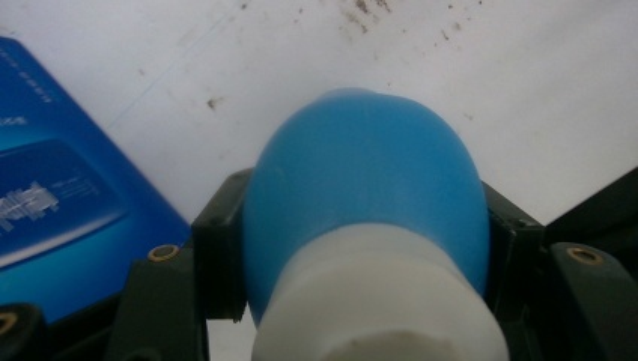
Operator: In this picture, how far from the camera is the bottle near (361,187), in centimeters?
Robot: Approximately 7.0 centimeters.
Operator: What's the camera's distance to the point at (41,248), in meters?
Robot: 0.166 meters or so.
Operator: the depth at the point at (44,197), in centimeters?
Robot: The depth is 18.3 centimeters.
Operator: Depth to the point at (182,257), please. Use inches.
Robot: Somewhere near 2.8 inches.
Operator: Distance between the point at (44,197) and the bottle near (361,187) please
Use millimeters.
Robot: Around 199 millimeters.
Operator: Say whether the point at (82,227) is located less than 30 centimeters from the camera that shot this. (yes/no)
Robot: yes
